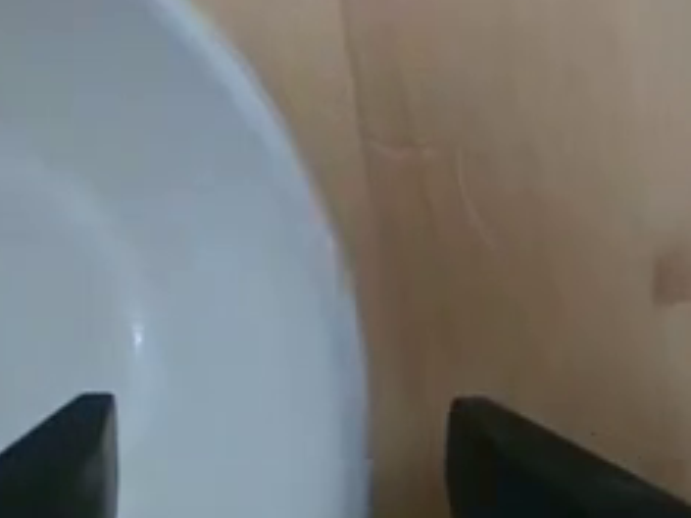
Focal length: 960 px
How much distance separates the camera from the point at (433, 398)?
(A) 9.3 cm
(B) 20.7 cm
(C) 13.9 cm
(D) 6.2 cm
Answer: (B) 20.7 cm
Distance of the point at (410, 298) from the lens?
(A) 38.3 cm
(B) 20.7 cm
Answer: (B) 20.7 cm
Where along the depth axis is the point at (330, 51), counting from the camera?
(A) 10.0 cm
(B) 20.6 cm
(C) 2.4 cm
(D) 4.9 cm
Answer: (B) 20.6 cm
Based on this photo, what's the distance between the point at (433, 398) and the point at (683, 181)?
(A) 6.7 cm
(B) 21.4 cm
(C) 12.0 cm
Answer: (A) 6.7 cm
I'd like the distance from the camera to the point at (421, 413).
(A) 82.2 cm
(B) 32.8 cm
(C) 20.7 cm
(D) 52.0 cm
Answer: (C) 20.7 cm
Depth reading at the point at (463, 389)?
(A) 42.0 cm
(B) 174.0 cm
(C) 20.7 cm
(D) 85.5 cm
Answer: (C) 20.7 cm
